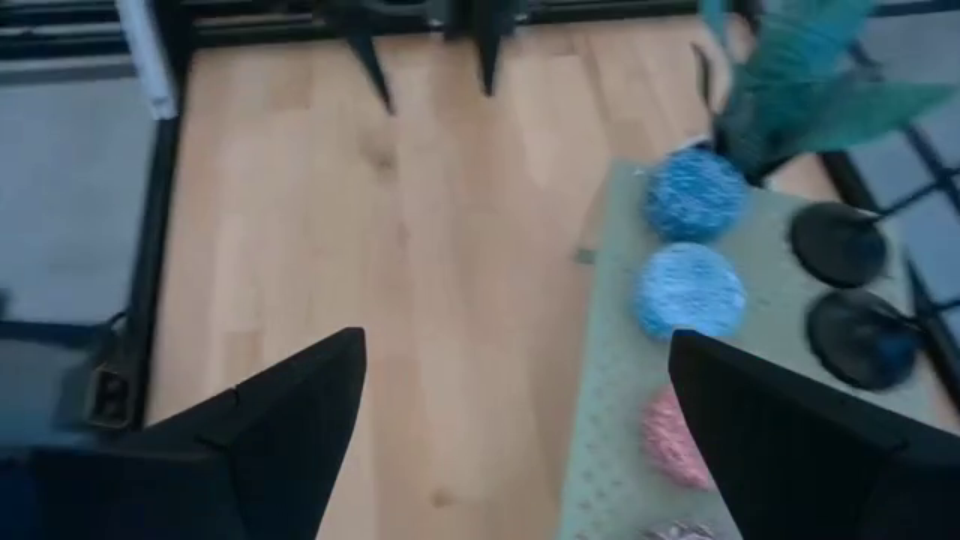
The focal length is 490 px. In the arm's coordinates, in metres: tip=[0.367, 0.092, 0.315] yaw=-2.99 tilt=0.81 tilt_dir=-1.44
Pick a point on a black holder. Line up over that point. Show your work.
Black holder: at (861, 335)
Where the gripper would land: (482, 460)
Error right in the image ≈ 0.234 m
Error up in the image ≈ 0.063 m
Image right, in the arm's axes = (cos(yaw), sin(yaw)) = (cos(-2.99), sin(-2.99)) = (-0.989, -0.151)
Image up, in the arm's axes = (-sin(yaw), cos(yaw)) = (0.151, -0.989)
Move = error right × image right + error up × image up = 0.234 × (-0.989, -0.151) + 0.063 × (0.151, -0.989) = (-0.222, -0.098) m
Goal = tip + move = (0.367, 0.092) + (-0.222, -0.098) = (0.145, -0.006) m
Length of the move = √((-0.222)² + (-0.098)²) = 0.243 m
Lined up to begin with (within 0.02 m)? 0.243 ≥ 0.02, so no
